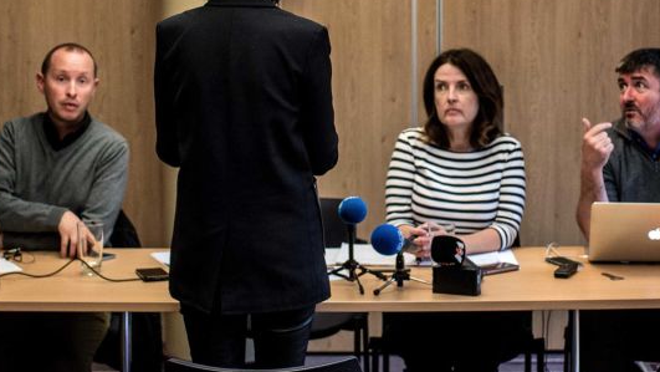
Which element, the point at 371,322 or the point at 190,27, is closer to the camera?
the point at 190,27

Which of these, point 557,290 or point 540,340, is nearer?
point 557,290

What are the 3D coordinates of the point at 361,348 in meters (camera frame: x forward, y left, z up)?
(4.04, -0.13, -0.69)

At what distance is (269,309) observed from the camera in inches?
80.9

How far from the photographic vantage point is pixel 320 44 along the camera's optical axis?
79.8 inches

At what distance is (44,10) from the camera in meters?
4.54

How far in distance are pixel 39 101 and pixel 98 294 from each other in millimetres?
2209

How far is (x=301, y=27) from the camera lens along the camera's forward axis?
2.01 m

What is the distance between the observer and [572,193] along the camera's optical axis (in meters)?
4.47

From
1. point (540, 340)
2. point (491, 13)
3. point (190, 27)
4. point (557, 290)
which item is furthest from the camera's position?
point (491, 13)

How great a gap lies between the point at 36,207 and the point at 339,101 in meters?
1.66

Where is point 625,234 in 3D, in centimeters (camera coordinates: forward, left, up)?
(279, -89, -15)

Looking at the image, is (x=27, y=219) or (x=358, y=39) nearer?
(x=27, y=219)

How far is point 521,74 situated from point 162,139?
2624mm

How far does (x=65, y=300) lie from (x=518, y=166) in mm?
1597

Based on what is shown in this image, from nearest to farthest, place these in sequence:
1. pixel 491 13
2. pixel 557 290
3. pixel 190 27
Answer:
pixel 190 27 < pixel 557 290 < pixel 491 13

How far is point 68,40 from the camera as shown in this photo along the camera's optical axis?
180 inches

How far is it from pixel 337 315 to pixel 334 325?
9 cm

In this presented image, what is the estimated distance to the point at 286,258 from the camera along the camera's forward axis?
6.70ft

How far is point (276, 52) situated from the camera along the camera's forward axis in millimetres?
1988

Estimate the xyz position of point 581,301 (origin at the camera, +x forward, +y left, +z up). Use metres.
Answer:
(2.47, -0.66, -0.31)

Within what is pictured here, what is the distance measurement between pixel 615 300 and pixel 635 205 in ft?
1.23

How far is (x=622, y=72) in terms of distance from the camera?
10.7 feet
